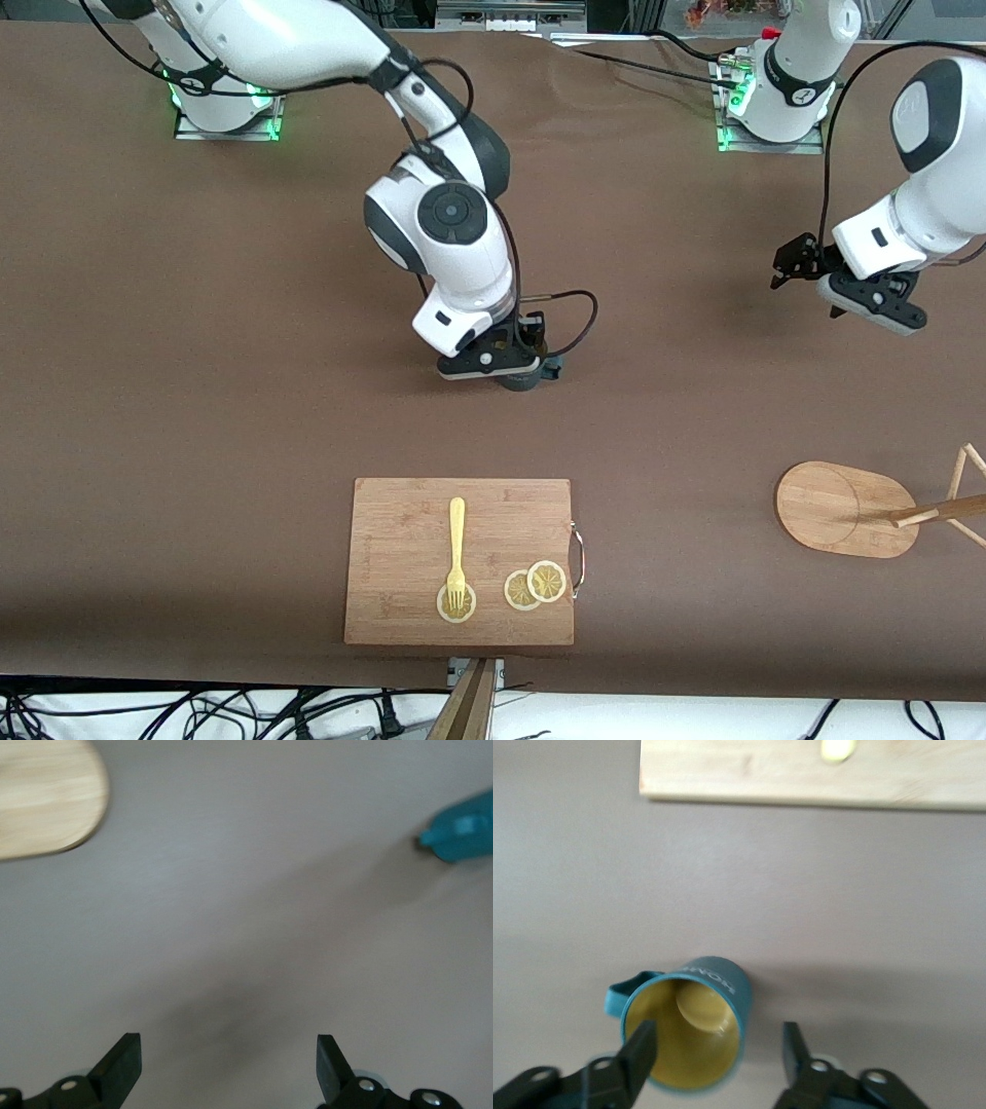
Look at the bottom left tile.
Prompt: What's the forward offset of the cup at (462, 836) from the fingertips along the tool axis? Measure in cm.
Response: 18.9 centimetres.

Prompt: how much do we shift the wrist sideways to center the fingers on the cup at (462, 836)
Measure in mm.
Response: Right: 255 millimetres.

